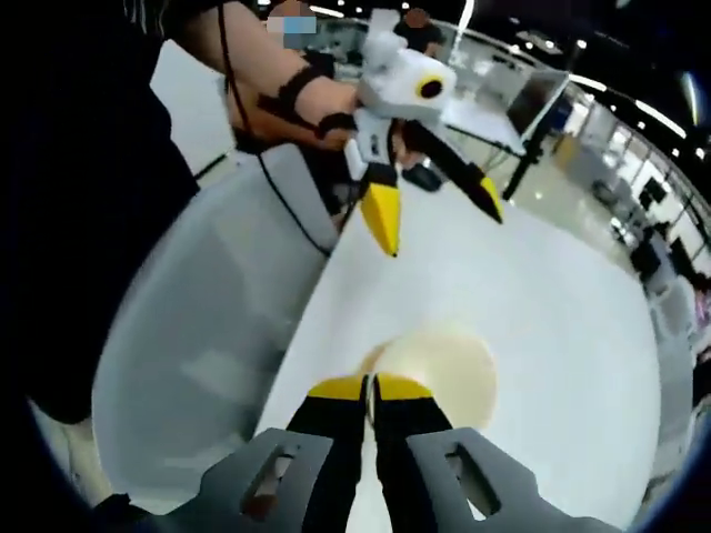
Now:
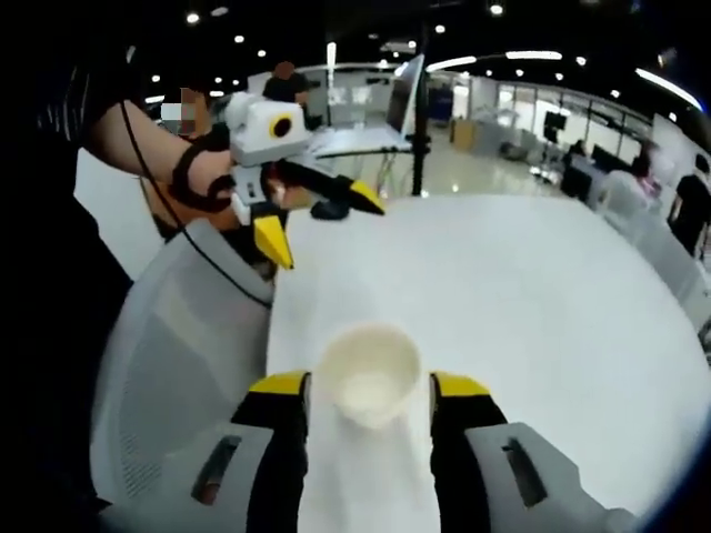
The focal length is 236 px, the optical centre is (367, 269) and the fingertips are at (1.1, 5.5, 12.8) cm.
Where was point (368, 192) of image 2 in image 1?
[494, 194]
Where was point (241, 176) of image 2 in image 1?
[365, 122]
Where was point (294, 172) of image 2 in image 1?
[424, 139]
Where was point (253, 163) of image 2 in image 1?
[385, 115]
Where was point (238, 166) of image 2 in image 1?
[363, 109]
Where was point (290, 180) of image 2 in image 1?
[415, 145]
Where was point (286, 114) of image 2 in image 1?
[439, 77]
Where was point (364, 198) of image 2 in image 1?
[490, 199]
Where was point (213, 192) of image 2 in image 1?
[325, 127]
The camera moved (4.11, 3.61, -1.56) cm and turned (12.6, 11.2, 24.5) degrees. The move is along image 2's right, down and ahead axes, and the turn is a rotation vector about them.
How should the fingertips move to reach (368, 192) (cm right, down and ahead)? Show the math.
In image 1: (494, 194)
Lens distortion: too large to triangulate
Depth ≈ 25.5 cm
Right of the camera ≈ 0.0 cm
Down from the camera ≈ -8.7 cm
Offset = (right, down, depth) - fingertips = (0.0, -8.7, 25.5) - (1.1, 5.5, 12.8) = (-1.1, -14.2, 12.7) cm
Would the fingertips close on that exact spot? no
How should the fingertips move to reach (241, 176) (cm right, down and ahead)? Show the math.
In image 1: (365, 122)
Lens distortion: too large to triangulate
Depth ≈ 20.5 cm
Right of the camera ≈ -13.1 cm
Down from the camera ≈ -9.8 cm
Offset = (right, down, depth) - fingertips = (-13.1, -9.8, 20.5) - (1.1, 5.5, 12.8) = (-14.2, -15.3, 7.7) cm
Would the fingertips close on that exact spot? no
